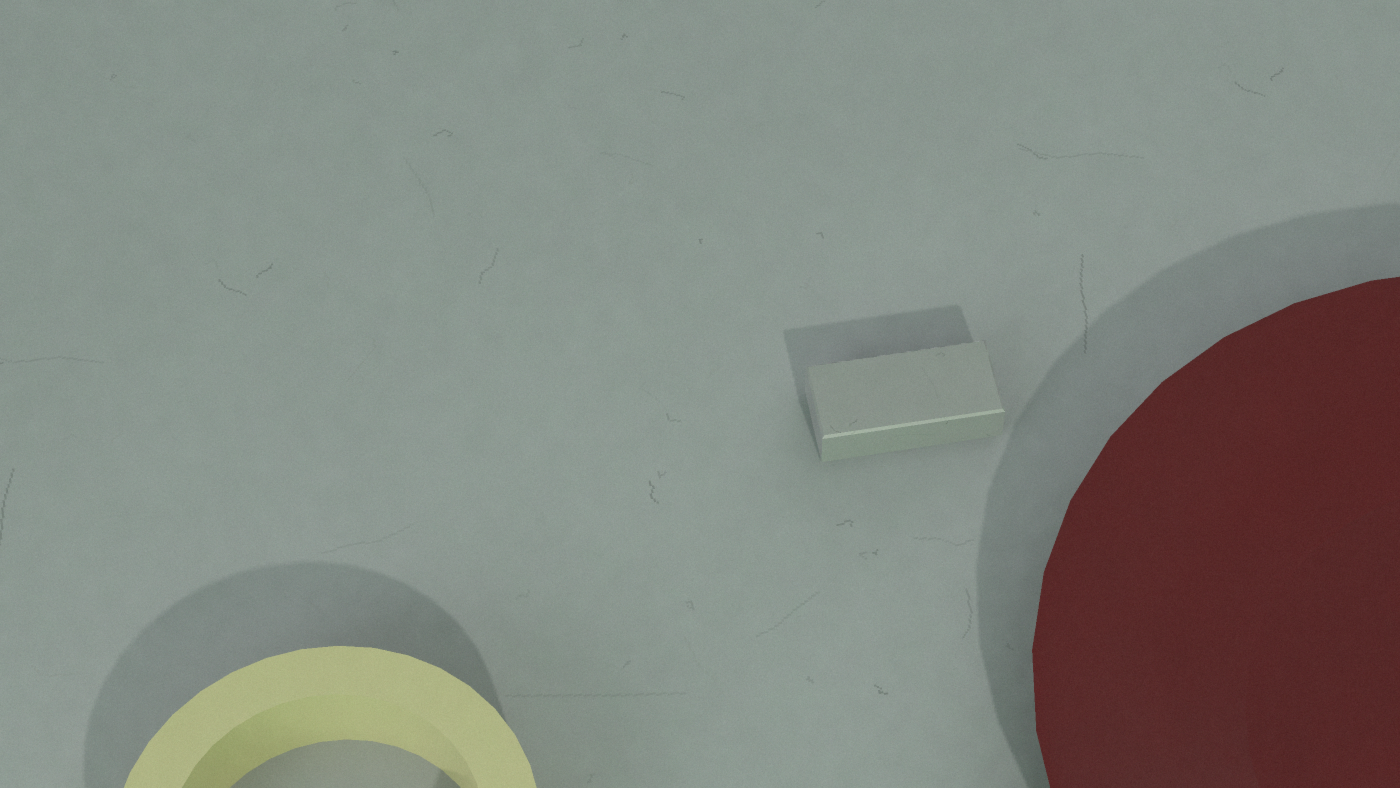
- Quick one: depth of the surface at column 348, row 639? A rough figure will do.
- around 75 centimetres
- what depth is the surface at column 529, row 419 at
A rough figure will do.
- around 79 centimetres
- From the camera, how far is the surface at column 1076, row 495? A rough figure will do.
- around 74 centimetres
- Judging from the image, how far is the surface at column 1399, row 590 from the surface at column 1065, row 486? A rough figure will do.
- around 9 centimetres
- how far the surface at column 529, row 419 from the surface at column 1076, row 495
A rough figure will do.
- around 15 centimetres
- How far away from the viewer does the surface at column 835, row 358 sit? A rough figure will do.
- around 80 centimetres
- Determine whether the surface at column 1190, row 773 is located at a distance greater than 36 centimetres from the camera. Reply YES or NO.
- YES
